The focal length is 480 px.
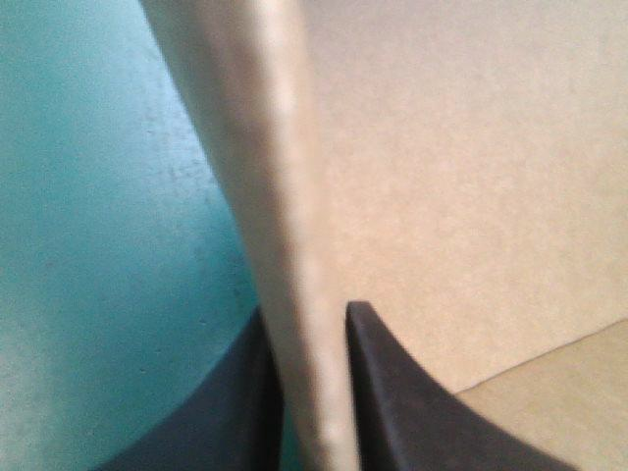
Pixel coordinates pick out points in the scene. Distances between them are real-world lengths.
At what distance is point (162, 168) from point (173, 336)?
4.06 inches

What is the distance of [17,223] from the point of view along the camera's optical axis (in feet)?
0.93

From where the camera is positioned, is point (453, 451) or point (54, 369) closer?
point (453, 451)

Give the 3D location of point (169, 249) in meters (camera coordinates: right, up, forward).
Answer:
(-0.087, -0.024, 0.299)

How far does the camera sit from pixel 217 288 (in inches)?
11.87

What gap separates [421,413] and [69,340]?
0.27m

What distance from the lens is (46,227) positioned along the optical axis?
28.7 centimetres

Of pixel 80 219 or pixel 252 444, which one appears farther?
pixel 80 219

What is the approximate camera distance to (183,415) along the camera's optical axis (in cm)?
7.3

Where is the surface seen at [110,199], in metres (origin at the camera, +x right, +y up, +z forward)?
(-0.121, 0.007, 0.296)

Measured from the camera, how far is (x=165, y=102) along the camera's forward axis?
31.0 centimetres

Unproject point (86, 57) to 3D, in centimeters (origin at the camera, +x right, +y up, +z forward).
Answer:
(-13.8, 9.6, 30.3)

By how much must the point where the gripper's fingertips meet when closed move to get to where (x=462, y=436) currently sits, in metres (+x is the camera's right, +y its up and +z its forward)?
(0.018, 0.002, -0.055)

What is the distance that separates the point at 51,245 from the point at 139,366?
0.287ft

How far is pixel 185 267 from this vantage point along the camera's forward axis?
0.982ft

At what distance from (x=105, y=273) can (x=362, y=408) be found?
238 millimetres

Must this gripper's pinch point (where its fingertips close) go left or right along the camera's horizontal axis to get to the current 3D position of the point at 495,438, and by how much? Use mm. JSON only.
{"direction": "right", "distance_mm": 23}

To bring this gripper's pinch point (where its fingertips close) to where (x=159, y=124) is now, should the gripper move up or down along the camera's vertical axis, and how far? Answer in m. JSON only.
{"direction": "up", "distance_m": 0.087}

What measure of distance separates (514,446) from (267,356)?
0.04 meters

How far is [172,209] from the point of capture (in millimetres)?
302

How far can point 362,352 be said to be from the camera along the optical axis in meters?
0.09

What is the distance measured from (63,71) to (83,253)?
0.11 meters

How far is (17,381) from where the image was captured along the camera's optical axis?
0.27 meters

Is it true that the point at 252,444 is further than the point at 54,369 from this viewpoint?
No

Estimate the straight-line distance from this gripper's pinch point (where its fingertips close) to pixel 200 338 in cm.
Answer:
19.4
